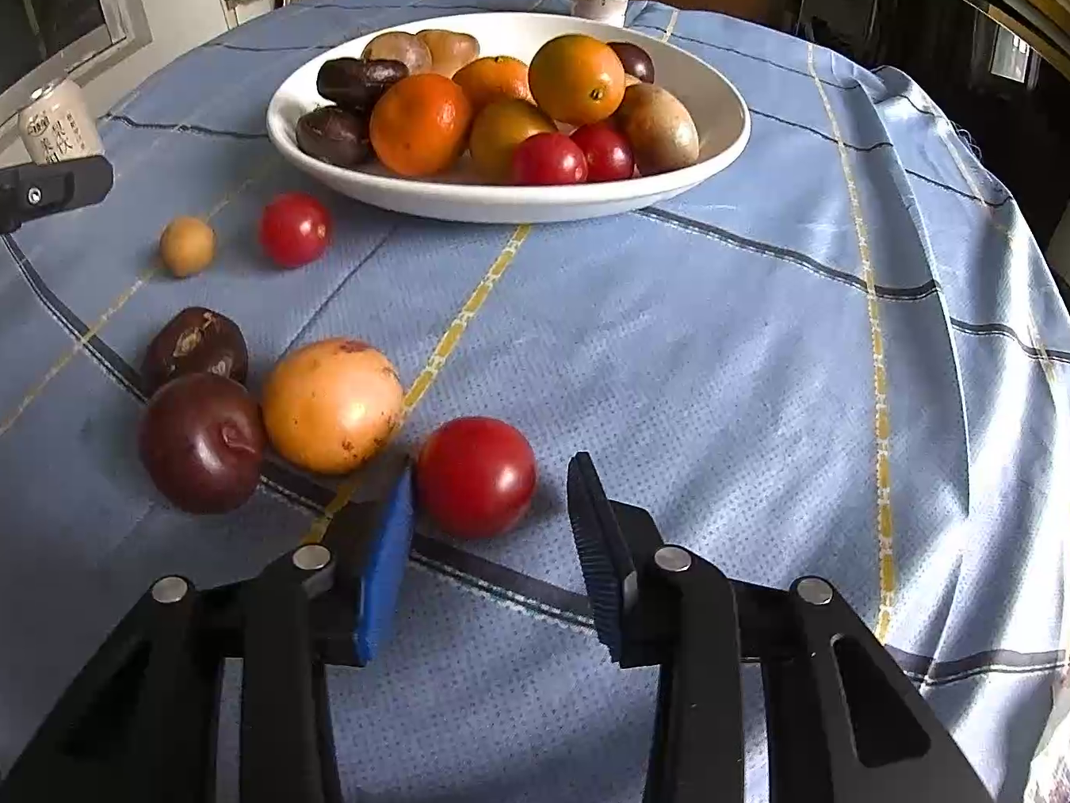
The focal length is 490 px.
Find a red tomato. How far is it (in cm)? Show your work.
Position in the image: (475, 466)
Edges: (415, 477), (535, 477)
Span in the image = 535 − 415 = 120 px
True span ≈ 2.9 cm
Depth = focal length × true span ÷ span in the image = 490 × 2.9 ÷ 120 = 11.8 cm
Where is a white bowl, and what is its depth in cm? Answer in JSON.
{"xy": [453, 194], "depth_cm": 15.6}
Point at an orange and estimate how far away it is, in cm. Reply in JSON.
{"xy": [418, 126], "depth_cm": 18.2}
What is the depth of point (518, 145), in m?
0.171
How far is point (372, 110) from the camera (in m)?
0.201
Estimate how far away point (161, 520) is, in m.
0.121
